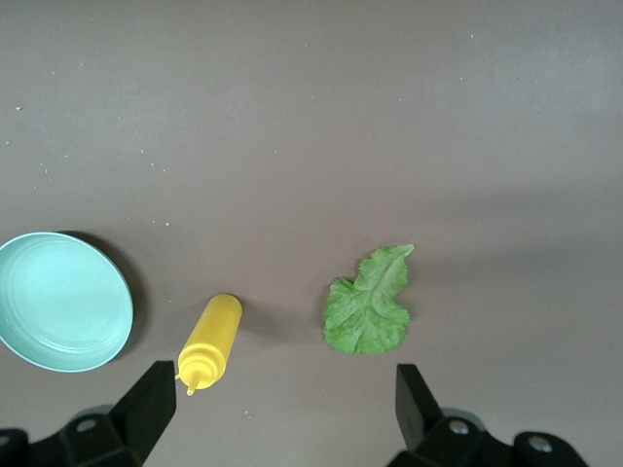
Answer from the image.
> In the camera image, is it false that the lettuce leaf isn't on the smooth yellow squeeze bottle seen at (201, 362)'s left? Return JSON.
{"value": "no"}
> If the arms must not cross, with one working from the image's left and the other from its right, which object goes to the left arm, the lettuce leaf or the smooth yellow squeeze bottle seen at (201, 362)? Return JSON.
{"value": "the smooth yellow squeeze bottle"}
